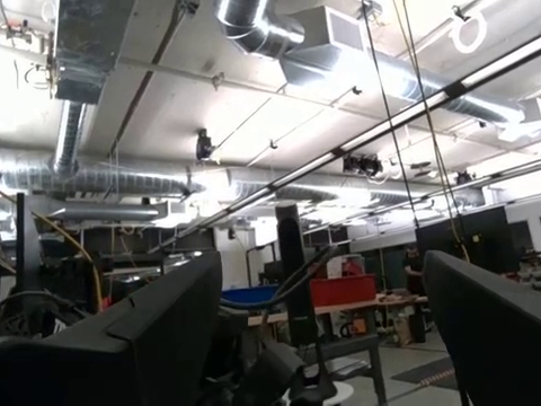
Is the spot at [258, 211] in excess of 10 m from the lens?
Nope
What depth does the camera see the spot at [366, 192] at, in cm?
529.6 cm
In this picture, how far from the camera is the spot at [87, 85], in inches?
98.2 in
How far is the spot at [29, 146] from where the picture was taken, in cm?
379.8 cm
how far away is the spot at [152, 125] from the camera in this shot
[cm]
388.4 cm
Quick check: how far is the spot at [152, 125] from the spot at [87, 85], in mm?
1390 mm
